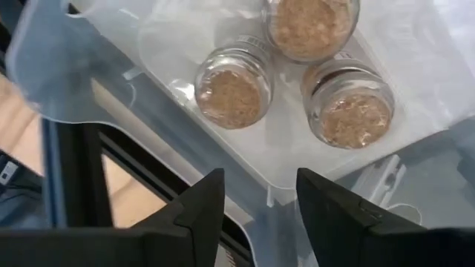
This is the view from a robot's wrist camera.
Is the brown spice jar near 228,99 more than 5 cm in width? Answer: No
